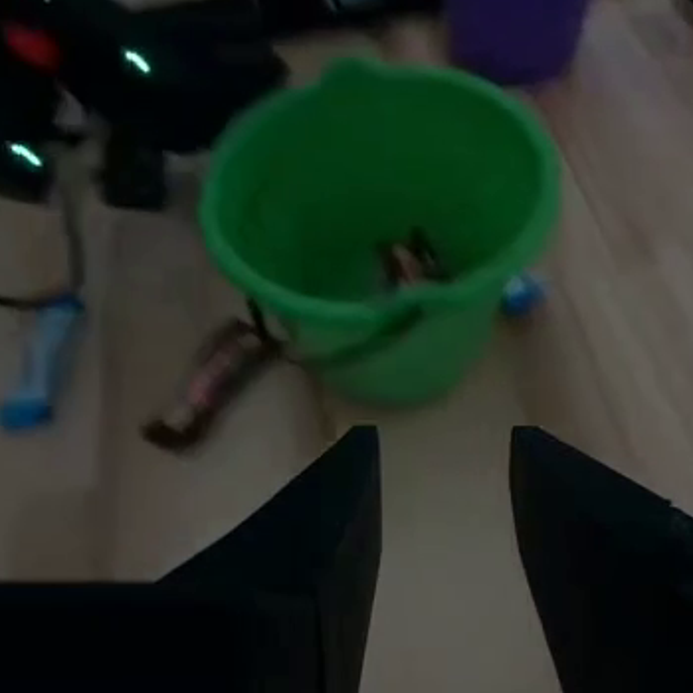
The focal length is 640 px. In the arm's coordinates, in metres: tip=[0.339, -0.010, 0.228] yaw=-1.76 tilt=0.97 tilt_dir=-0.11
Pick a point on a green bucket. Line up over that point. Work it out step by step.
Green bucket: at (387, 151)
Spot straight below the gripper: (467, 662)
Offset right in the picture ≈ -0.031 m
Offset up in the picture ≈ 0.276 m
Picture right, in the arm's axes = (cos(yaw), sin(yaw)) = (cos(-1.76), sin(-1.76)) = (-0.188, -0.982)
Picture up, in the arm's axes = (-sin(yaw), cos(yaw)) = (0.982, -0.188)
Move = offset right × picture right + offset up × picture up = -0.031 × (-0.188, -0.982) + 0.276 × (0.982, -0.188) = (0.277, -0.021) m
Goal = tip + move = (0.339, -0.010) + (0.277, -0.021) = (0.616, -0.031) m
Length of the move = √(0.277² + (-0.021)²) = 0.278 m
Lined up to begin with (within 0.02 m)? 0.278 ≥ 0.02, so no
